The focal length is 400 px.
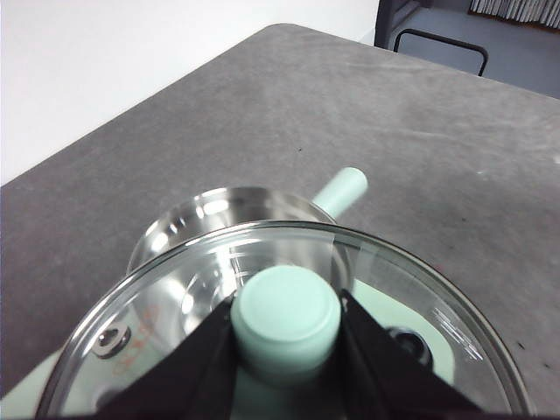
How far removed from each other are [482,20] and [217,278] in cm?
325.9

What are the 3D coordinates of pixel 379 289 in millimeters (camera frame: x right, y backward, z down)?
(43, -183, 36)

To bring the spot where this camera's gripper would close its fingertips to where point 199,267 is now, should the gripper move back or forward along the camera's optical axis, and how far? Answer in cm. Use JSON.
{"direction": "forward", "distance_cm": 5.2}

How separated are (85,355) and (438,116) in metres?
0.63

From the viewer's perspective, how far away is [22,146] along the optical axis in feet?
1.74

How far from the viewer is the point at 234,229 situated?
0.599 ft

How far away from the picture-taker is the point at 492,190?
53.5 centimetres

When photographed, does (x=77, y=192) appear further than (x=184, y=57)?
No

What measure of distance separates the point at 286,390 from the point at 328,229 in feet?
0.31

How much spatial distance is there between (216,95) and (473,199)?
17.22 inches

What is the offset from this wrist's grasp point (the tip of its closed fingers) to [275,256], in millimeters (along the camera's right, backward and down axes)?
(-6, -59, -8)

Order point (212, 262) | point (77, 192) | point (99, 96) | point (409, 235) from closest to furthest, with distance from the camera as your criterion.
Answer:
point (212, 262), point (409, 235), point (77, 192), point (99, 96)

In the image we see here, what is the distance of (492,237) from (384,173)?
0.16 m

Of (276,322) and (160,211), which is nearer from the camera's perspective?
(276,322)

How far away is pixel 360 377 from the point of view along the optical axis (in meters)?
0.09

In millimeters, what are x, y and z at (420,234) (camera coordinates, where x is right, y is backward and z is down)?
(162, -481, 28)

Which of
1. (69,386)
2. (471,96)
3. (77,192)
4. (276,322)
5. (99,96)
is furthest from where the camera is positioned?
(471,96)

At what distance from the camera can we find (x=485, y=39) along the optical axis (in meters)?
2.57

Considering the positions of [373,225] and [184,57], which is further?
[184,57]

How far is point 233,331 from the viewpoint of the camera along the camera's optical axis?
101 mm

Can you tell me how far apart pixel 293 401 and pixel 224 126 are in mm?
558

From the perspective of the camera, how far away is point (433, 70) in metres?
0.75

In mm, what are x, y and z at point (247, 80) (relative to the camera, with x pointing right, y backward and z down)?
(-71, -720, -236)

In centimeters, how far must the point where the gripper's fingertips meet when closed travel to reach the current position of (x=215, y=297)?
5.9

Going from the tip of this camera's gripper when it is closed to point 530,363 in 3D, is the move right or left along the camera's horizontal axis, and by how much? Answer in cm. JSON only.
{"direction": "right", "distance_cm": 22.9}

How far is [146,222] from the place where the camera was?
1.590 feet

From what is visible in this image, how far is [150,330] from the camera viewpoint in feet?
0.51
